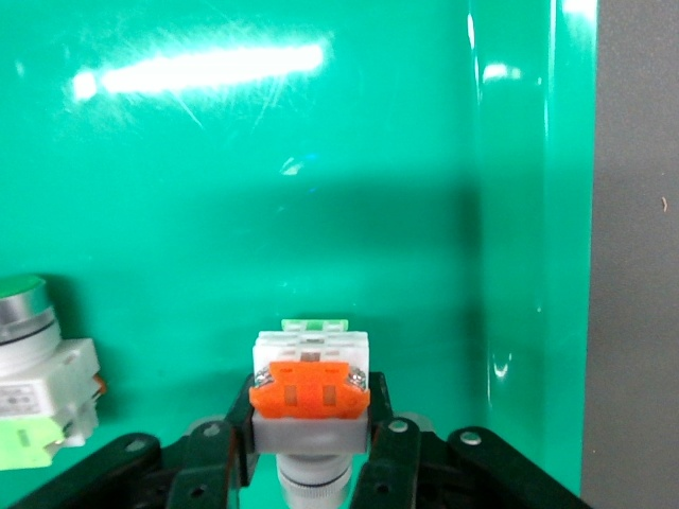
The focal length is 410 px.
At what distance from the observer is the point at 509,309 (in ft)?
0.487

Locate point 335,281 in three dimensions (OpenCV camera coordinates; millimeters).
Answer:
(-3, 9, 158)

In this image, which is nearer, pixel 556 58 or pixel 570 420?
pixel 556 58

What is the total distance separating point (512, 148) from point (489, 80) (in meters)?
0.025

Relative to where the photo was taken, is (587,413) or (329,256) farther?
(587,413)

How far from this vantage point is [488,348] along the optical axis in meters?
0.165

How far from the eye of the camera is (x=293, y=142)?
14.3cm

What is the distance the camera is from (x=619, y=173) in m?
0.152

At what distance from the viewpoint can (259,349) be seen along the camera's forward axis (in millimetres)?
126

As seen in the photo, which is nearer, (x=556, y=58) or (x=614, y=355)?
(x=556, y=58)

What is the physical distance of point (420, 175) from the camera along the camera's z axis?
14.8 centimetres

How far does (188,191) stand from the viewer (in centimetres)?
14.7

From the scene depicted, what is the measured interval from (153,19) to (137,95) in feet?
0.080

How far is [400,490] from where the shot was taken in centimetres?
8.5

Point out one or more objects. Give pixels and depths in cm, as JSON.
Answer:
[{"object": "green-capped button", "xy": [33, 366], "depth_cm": 13.9}, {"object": "white-bodied button", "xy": [310, 386], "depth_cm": 12.2}]

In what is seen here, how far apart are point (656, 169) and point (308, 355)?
0.474 ft

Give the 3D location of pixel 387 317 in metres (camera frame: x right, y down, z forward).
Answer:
(0.018, 0.023, 0.163)

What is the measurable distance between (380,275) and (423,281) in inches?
0.68
